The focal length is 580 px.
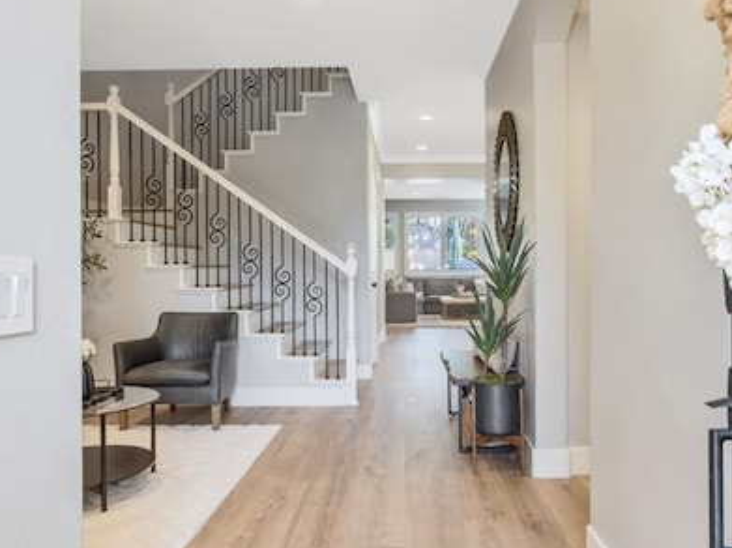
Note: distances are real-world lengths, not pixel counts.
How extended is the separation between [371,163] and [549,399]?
454 centimetres

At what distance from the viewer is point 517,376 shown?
364 cm

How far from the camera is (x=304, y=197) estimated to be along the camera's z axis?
6.53 metres

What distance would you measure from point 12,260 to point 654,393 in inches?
65.3

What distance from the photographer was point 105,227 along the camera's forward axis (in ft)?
17.2

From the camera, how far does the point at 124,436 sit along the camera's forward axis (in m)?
4.29

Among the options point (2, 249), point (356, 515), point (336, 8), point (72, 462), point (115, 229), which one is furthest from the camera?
point (115, 229)

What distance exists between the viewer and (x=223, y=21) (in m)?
3.92

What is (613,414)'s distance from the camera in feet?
6.78

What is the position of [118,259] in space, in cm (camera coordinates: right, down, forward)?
(-218, -14, 525)

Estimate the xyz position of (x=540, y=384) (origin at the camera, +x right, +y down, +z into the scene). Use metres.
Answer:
(0.98, 0.62, 3.27)

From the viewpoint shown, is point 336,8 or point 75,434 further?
point 336,8

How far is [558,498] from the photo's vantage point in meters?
3.02

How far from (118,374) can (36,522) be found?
132 inches

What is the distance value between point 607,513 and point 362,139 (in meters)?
4.93

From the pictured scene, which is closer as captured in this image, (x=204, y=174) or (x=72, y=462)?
(x=72, y=462)

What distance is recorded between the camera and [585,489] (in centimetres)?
313

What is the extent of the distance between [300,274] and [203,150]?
1.93 metres

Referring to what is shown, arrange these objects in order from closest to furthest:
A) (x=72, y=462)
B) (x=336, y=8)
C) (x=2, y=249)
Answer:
(x=2, y=249) → (x=72, y=462) → (x=336, y=8)

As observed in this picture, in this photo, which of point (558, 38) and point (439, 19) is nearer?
point (558, 38)

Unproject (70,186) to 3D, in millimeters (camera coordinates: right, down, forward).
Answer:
(-566, -171, 1136)

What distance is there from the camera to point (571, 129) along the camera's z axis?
3.42 m

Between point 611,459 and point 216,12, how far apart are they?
136 inches
